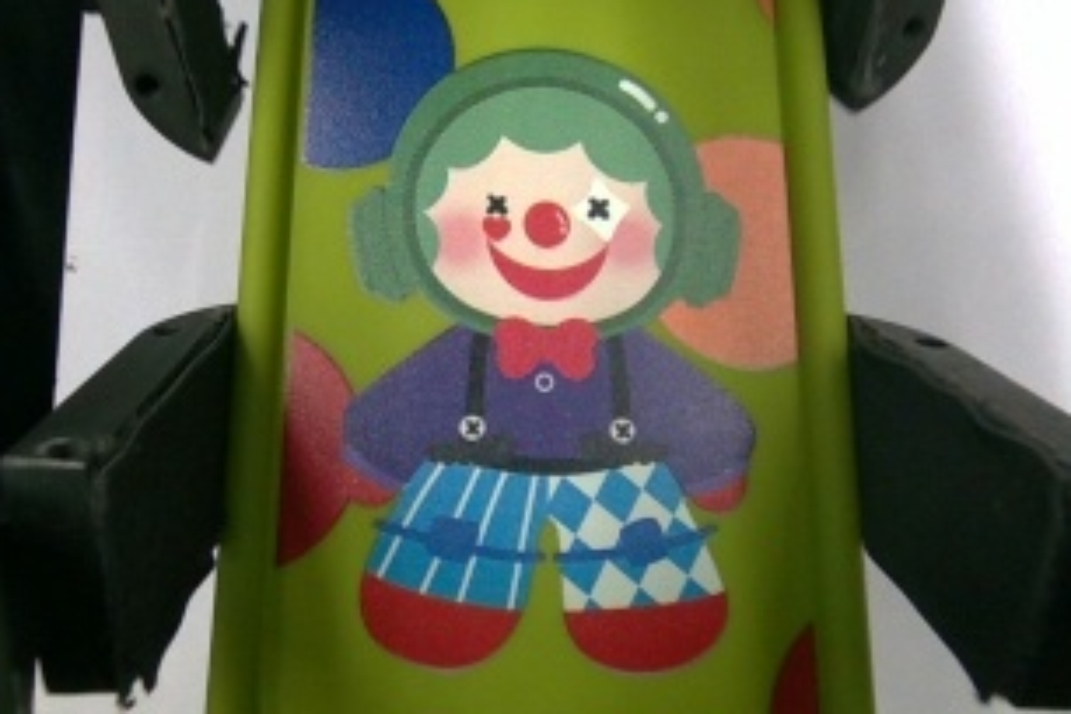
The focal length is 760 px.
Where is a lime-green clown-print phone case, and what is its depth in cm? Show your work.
Position in the image: (544, 526)
Edge pixels: (243, 294), (838, 294)
Size in the image = 838 − 243 = 595 px
Real size ≈ 6.4 cm
Depth = focal length × real size ÷ size in the image = 760 × 6.4 ÷ 595 = 8.2 cm
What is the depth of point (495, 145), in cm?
8.6
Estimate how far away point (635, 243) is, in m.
0.084
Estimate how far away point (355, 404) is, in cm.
8.2
